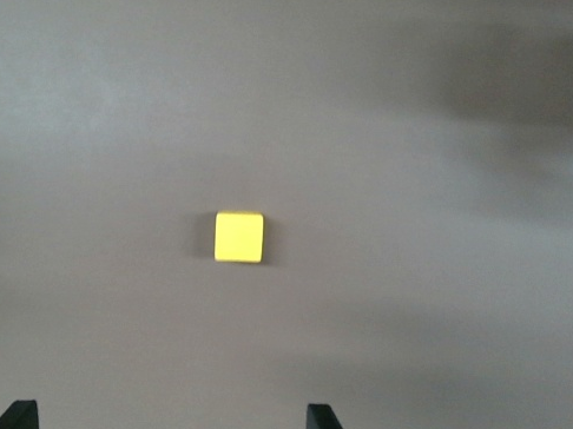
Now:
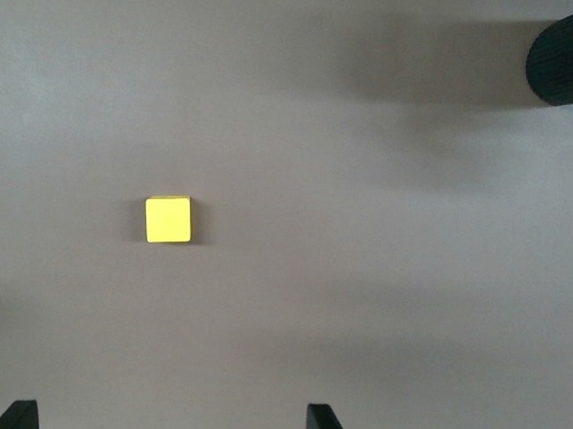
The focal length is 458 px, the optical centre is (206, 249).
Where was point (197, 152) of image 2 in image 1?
[271, 166]
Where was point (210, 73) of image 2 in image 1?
[291, 83]
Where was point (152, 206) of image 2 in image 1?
[223, 222]
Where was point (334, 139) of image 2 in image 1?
[421, 159]
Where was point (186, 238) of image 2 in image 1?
[257, 258]
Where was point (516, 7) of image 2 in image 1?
out of view
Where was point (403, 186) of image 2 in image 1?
[496, 214]
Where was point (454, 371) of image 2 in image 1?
[543, 423]
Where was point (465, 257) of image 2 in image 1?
[562, 296]
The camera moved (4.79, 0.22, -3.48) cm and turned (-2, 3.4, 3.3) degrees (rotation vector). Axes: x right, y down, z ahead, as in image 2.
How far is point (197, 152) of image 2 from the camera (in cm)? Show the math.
Same point in image 1: (271, 166)
Lens distortion: small
Without the rotation = (271, 166) rotated by (2, -3.4, -3.3) degrees = (239, 147)
Shift in x = 239 − 197 = 42 px
Pixels from centre = 239 − 206 = 33 px
Depth = (focal length × move right − pixels from centre × move ahead) / shift = (458 × 4.79 − 33 × (-3.48)) / 42 = (2193.82 − (-114.84)) / 42 = 2308.66 / 42 = 55.0 cm
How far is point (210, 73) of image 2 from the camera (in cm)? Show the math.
Same point in image 1: (291, 83)
Lens distortion: small
Without the rotation = (291, 83) rotated by (2, -3.4, -3.3) degrees = (254, 62)
Shift in x = 254 − 210 = 44 px
Pixels from centre = 254 − 206 = 48 px
Depth = (focal length × move right − pixels from centre × move ahead) / shift = (458 × 4.79 − 48 × (-3.48)) / 44 = (2193.82 − (-167.04)) / 44 = 2360.86 / 44 = 53.7 cm
